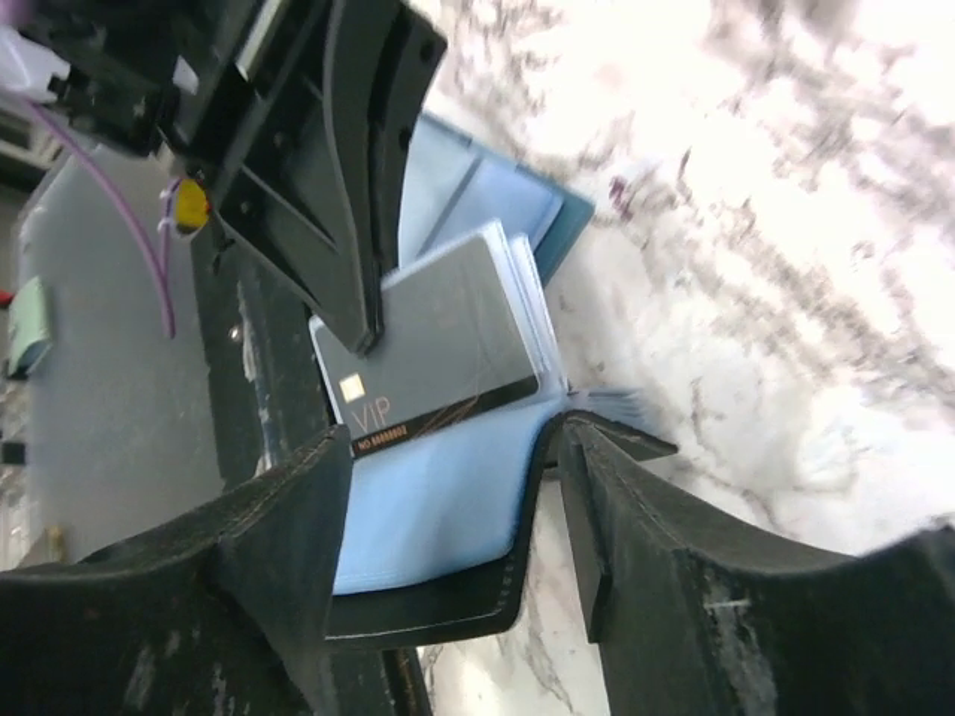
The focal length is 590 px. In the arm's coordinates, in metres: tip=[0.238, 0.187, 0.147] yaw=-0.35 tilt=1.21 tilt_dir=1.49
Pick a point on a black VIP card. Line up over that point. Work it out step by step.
Black VIP card: pixel (449, 361)
Where the gripper would land: (521, 448)
Error right in the image ≈ -0.030 m
Error up in the image ≈ 0.032 m
Image right, in the arm's axes = (cos(yaw), sin(yaw)) = (cos(-0.35), sin(-0.35)) = (0.939, -0.343)
Image up, in the arm's axes = (-sin(yaw), cos(yaw)) = (0.343, 0.939)
Move = error right × image right + error up × image up = -0.030 × (0.939, -0.343) + 0.032 × (0.343, 0.939) = (-0.017, 0.040) m
New position = tip + move = (0.238, 0.187) + (-0.017, 0.040) = (0.221, 0.227) m
Distance to move = √((-0.017)² + 0.040²) = 0.043 m
Lined up to begin with (within 0.02 m)? 0.043 ≥ 0.02, so no
